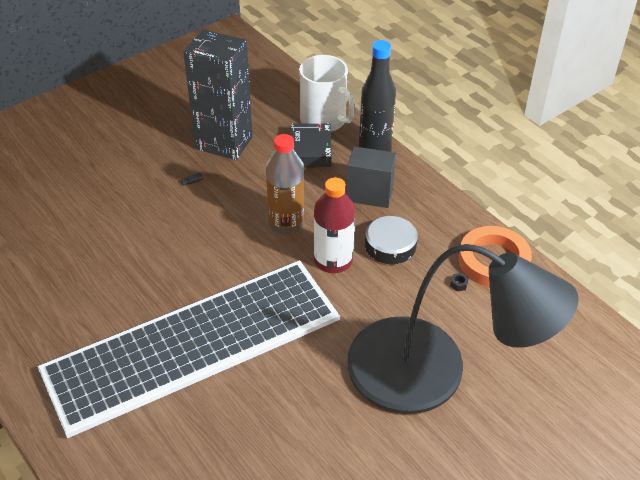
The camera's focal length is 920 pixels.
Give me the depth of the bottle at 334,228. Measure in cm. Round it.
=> 141cm
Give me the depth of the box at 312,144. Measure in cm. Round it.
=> 166cm
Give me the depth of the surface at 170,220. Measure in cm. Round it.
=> 157cm
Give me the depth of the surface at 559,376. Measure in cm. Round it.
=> 135cm
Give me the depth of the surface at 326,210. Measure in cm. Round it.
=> 140cm
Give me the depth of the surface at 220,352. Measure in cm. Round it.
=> 136cm
